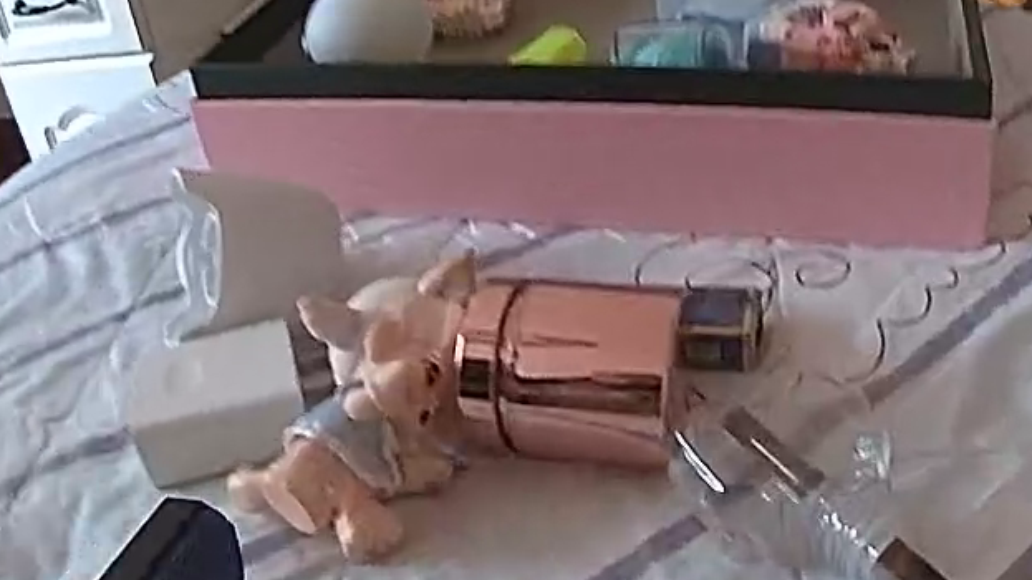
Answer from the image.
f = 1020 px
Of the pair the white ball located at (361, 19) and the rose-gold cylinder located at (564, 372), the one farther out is the white ball.
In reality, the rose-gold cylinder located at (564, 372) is 5.3cm wide.
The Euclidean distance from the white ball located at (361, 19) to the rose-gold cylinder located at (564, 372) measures 18.1cm.
